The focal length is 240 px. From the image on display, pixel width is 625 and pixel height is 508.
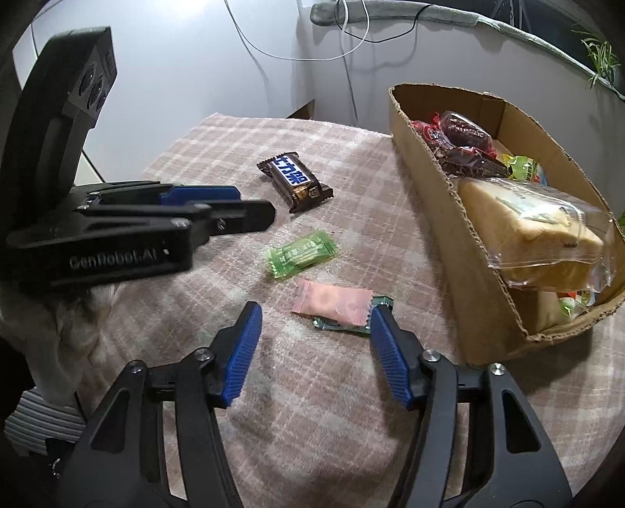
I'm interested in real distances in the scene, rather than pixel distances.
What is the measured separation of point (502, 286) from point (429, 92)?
0.758 ft

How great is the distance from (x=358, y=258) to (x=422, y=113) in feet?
0.628

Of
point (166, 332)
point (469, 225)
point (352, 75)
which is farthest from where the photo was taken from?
point (352, 75)

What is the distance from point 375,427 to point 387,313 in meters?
0.064

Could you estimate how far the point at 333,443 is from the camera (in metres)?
0.094

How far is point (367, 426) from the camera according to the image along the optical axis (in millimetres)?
98

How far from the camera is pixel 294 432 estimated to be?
0.100 meters

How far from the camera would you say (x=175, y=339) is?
0.139 m

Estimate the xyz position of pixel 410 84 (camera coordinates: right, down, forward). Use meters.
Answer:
(0.101, -0.170, 0.196)

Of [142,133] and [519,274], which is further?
[142,133]

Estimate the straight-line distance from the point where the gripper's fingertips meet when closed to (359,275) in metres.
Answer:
0.041

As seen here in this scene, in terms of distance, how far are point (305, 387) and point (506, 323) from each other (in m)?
0.103

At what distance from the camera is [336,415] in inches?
4.08

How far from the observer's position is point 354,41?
0.444m

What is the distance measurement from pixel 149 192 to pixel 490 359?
216 mm

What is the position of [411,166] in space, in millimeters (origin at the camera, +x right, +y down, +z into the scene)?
(79, -65, 177)

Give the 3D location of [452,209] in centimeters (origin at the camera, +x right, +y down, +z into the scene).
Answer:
(6.9, -1.9, 10.5)

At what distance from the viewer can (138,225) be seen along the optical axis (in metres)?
0.068

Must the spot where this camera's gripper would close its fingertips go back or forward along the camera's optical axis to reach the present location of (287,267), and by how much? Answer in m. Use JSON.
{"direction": "forward", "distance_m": 0.033}

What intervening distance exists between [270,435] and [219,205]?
12.6 cm

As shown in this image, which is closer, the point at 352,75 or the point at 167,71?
the point at 167,71

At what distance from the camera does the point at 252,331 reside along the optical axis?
10.1 centimetres

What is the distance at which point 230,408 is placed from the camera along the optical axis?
110 millimetres

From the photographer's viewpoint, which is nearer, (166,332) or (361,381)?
(361,381)

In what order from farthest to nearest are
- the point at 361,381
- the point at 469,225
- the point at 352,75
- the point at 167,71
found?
the point at 352,75 → the point at 167,71 → the point at 361,381 → the point at 469,225

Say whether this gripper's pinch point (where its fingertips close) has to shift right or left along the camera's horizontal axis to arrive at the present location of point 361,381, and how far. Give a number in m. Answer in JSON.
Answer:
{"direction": "right", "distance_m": 0.025}

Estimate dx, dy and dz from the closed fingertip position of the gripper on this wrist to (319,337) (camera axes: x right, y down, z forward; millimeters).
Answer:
(2, 16, 4)
